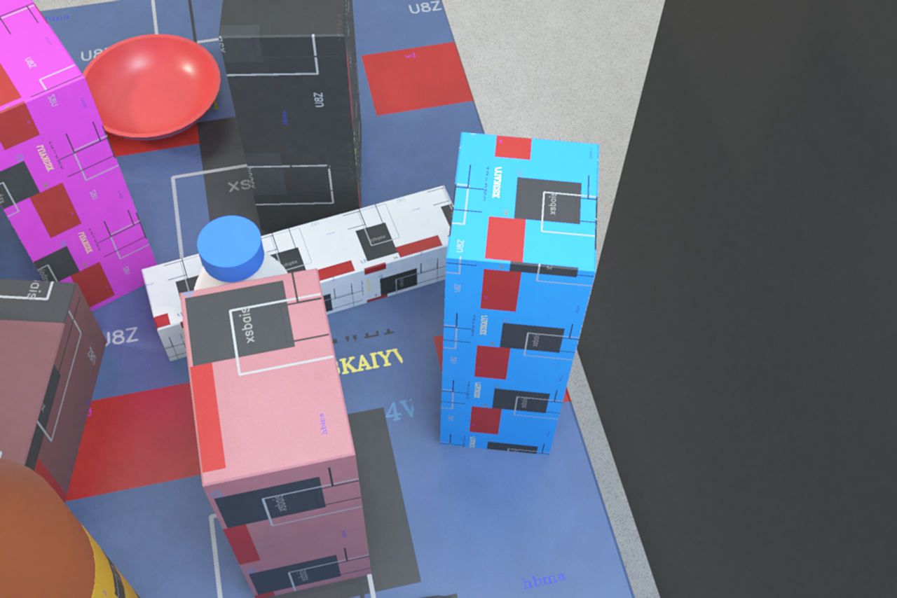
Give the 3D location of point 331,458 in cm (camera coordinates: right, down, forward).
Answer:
(-4.7, 6.4, 42.0)

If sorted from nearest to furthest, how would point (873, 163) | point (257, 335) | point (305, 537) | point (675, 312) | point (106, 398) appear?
point (257, 335), point (305, 537), point (106, 398), point (873, 163), point (675, 312)

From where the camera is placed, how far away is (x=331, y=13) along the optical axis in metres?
0.540

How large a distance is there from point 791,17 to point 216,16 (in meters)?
0.413

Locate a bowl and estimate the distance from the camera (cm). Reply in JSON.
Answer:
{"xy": [152, 85], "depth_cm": 73.2}

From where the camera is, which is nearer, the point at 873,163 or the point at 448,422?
the point at 448,422

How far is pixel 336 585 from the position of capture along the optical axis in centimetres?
55.1

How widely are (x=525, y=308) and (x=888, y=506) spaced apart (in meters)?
0.385

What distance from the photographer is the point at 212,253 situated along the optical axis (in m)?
0.490

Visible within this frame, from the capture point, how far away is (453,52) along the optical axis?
761mm

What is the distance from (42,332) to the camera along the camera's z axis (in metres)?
0.553

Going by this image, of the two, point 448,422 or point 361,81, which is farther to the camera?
point 361,81

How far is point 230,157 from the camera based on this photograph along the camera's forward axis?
0.704 metres

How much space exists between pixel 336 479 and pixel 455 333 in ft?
0.303

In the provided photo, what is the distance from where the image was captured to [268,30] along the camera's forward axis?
53.3 centimetres

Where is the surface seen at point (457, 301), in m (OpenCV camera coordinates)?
(0.004, 0.001, 0.463)

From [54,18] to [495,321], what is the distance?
48.3 centimetres

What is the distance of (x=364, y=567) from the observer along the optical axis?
1.778 ft
